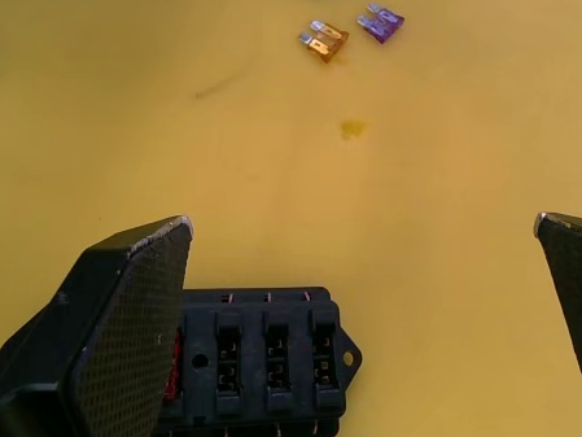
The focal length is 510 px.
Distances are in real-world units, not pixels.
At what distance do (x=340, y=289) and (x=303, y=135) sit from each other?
66 millimetres

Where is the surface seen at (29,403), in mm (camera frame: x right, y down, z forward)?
(-29, 21, 59)

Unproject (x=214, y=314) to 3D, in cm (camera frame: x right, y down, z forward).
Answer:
(-2.3, 3.0, 16.0)

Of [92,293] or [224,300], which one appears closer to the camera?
[92,293]

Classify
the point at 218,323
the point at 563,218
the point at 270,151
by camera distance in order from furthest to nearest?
the point at 270,151 → the point at 218,323 → the point at 563,218

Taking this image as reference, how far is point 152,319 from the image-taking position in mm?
82

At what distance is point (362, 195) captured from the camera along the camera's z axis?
0.671ft

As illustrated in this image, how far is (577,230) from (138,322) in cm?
7.4

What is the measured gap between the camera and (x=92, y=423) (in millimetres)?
63

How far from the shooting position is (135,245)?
3.12 inches

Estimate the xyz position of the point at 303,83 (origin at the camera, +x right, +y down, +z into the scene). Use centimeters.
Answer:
(0.6, -5.9, 21.9)

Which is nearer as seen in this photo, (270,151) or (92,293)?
(92,293)

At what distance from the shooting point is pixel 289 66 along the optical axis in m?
0.22

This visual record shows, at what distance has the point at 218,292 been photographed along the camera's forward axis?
17.8 centimetres

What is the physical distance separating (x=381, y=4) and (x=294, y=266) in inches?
5.45

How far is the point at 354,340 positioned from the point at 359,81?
11.3cm

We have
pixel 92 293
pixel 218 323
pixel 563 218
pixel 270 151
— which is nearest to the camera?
pixel 92 293

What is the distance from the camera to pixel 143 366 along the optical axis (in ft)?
0.26

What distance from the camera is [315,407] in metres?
0.15

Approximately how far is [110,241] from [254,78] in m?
0.15

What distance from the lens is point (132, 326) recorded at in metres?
0.07

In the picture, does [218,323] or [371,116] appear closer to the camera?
[218,323]
